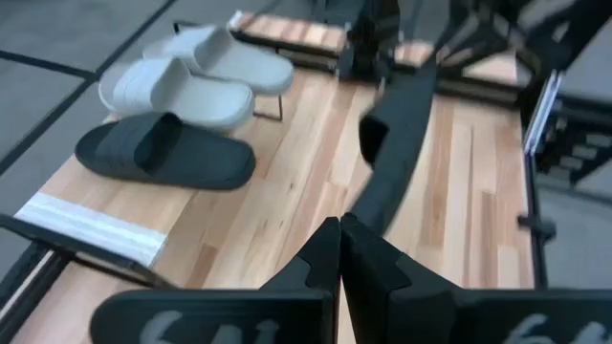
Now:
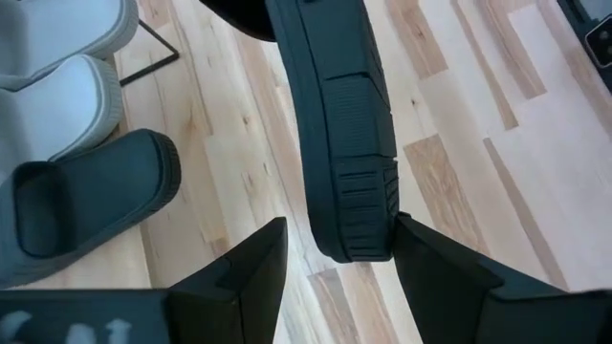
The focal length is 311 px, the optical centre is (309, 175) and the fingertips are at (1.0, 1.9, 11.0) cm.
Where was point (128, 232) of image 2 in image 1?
[184, 191]
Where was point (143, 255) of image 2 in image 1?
[180, 211]
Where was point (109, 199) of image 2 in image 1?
[195, 164]
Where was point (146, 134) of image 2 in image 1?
[247, 148]
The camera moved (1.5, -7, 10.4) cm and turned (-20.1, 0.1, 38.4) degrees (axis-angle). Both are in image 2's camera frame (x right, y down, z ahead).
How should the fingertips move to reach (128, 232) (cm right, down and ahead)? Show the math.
Match in image 1: (184, 191)
Lens distortion: small
Corrected for the turn = (184, 191) rotated by (20.1, -0.1, -38.4) degrees = (185, 164)
Disparity in y = 164 - 232 = -68 px
Pixels from centre = 164 - 175 = -11 px
Depth = (focal length × move down - pixels from centre × move ahead) / disparity = (311 × (-7) - (-11) × 10.4) / (-68) = (-2177 - (-114.4)) / (-68) = -2062.6 / (-68) = 30.3 cm
Right of the camera ≈ -17.7 cm
Down from the camera ≈ 5.7 cm
From the fingertips = (right, down, depth) - fingertips = (-17.7, 5.7, 30.3) - (1.0, 1.9, 11.0) = (-18.7, 3.8, 19.3) cm
Between the fingers? no
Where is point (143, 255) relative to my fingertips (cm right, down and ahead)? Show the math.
Match in image 1: (180, 211)
Lens distortion: small
Corrected for the turn = (180, 211) rotated by (20.1, -0.1, -38.4) degrees = (197, 181)
Disparity in y = 181 - 255 = -74 px
Pixels from centre = 181 - 175 = 6 px
Depth = (focal length × move down - pixels from centre × move ahead) / disparity = (311 × (-7) - 6 × 10.4) / (-74) = (-2177 - 62.4) / (-74) = -2239.4 / (-74) = 30.3 cm
Right of the camera ≈ -16.3 cm
Down from the camera ≈ 7.9 cm
From the fingertips = (right, down, depth) - fingertips = (-16.3, 7.9, 30.3) - (1.0, 1.9, 11.0) = (-17.3, 6.0, 19.3) cm
Between the fingers? no
